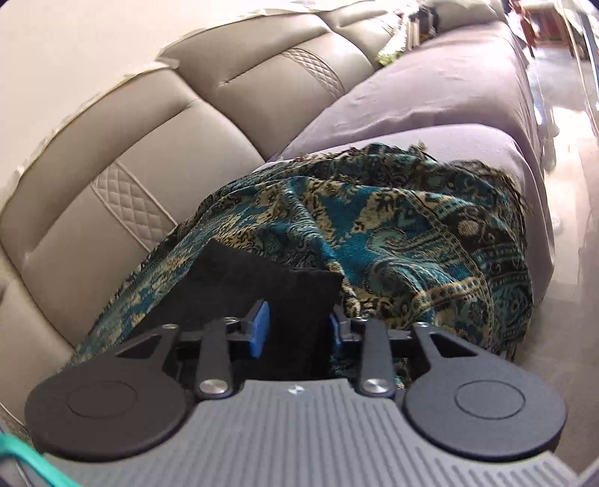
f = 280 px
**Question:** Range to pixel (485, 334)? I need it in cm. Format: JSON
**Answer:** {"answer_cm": 13.4}

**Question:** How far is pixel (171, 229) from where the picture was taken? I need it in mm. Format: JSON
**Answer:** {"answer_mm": 533}

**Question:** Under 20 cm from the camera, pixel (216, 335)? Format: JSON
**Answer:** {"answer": true}

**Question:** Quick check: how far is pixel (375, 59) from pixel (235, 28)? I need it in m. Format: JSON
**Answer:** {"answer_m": 0.548}

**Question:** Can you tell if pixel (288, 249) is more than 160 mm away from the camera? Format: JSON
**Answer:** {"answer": true}

